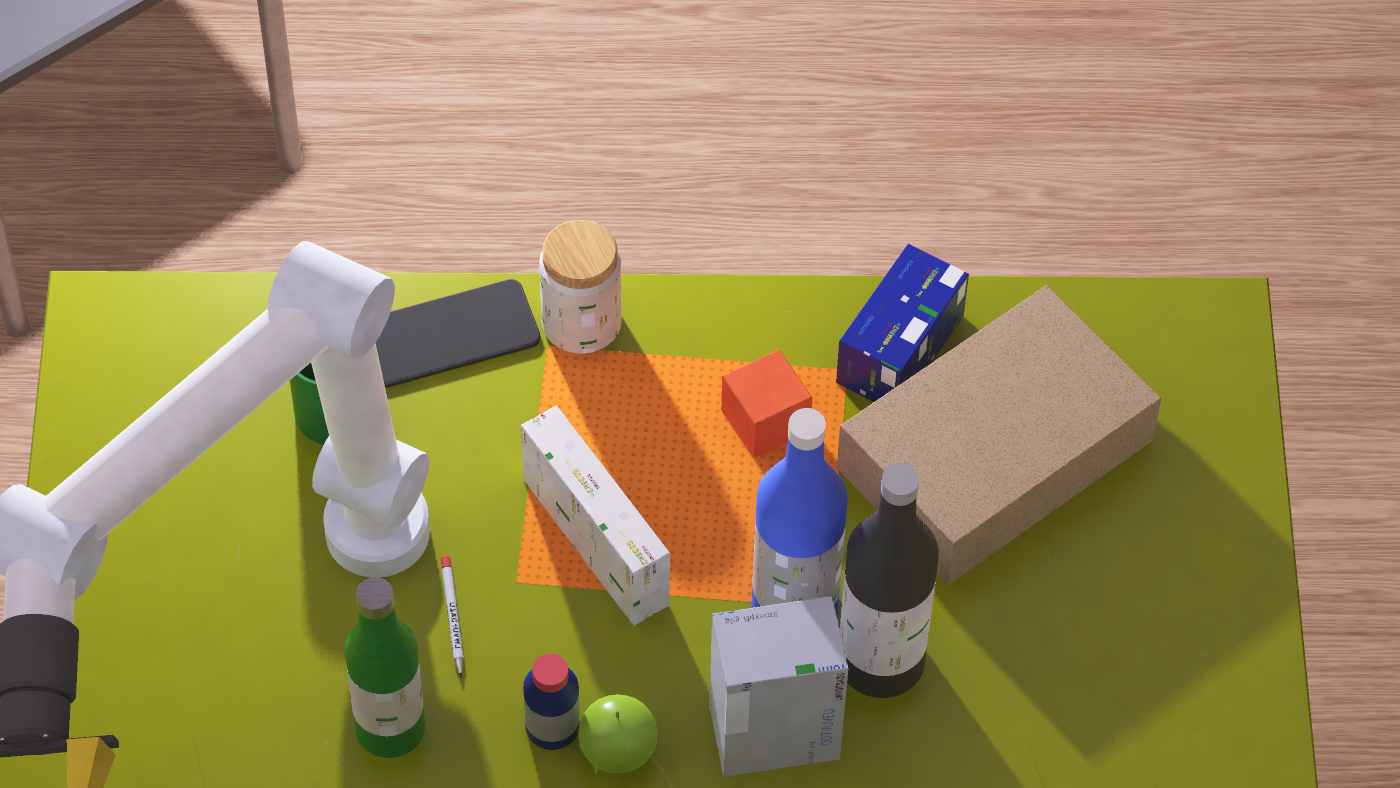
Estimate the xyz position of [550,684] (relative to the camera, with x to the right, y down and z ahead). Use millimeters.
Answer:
(-125, 242, 3227)

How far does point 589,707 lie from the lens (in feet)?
10.757

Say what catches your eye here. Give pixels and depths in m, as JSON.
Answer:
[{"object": "box", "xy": [777, 686], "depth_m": 3.173}]

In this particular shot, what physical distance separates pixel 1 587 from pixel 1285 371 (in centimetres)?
146.6

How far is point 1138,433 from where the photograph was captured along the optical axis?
11.301 feet

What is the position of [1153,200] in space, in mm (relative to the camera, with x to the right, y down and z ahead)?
(533, -228, 4556)

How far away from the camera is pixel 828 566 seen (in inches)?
128.63

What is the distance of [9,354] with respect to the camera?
4.420 meters

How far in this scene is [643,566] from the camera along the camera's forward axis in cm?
329.9

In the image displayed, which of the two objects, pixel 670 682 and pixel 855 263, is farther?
pixel 855 263

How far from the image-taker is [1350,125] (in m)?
4.619

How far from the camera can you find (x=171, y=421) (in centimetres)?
302.4

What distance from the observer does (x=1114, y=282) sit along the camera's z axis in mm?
3574

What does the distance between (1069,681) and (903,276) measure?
0.405 meters

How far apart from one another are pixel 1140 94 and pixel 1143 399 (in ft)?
4.202

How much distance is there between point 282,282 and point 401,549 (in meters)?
0.407

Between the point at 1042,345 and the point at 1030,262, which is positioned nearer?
the point at 1042,345

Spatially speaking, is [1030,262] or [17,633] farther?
[1030,262]
